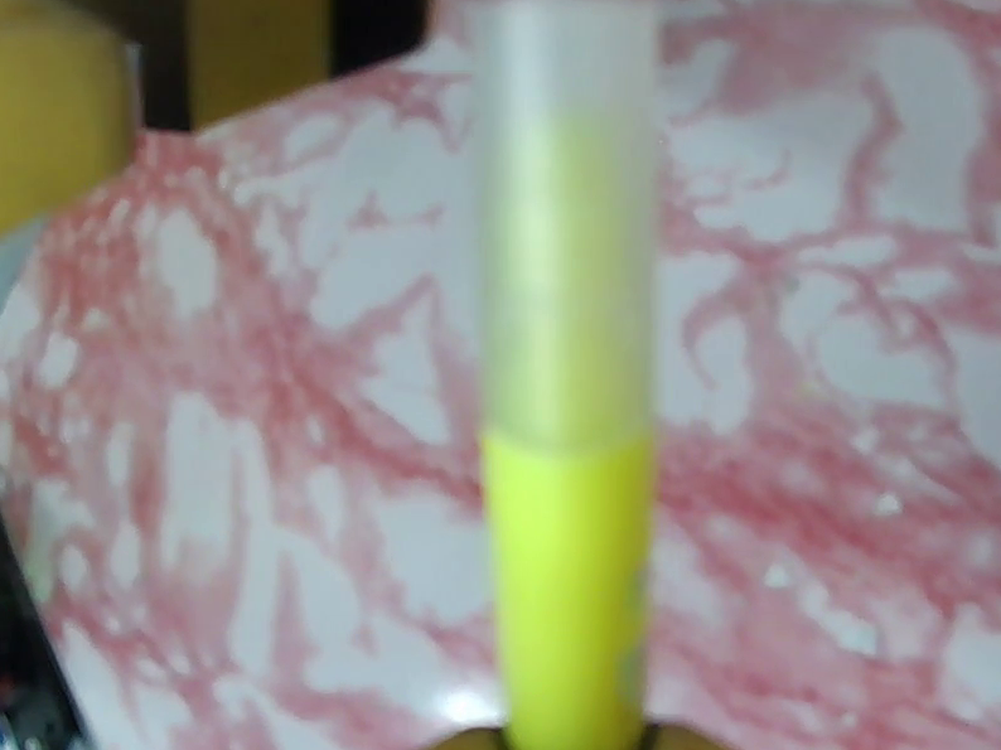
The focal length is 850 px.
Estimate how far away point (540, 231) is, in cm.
6.2
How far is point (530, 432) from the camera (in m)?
0.067
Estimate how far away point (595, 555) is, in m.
0.070
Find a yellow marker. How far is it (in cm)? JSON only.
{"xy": [567, 66], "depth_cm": 5.8}
